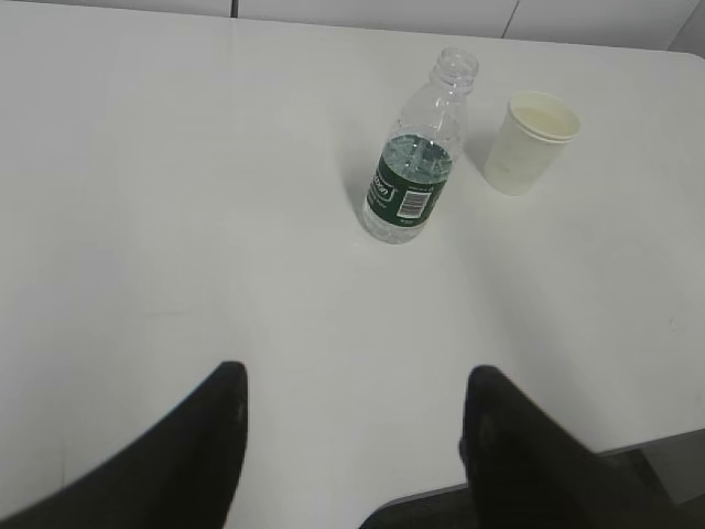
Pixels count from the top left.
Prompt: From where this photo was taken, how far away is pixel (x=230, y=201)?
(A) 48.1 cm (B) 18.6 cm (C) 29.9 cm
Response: (A) 48.1 cm

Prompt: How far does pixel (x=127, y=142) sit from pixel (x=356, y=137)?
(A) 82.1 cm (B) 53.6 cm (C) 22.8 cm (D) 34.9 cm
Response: (C) 22.8 cm

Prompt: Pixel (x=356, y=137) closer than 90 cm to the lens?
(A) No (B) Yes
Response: (B) Yes

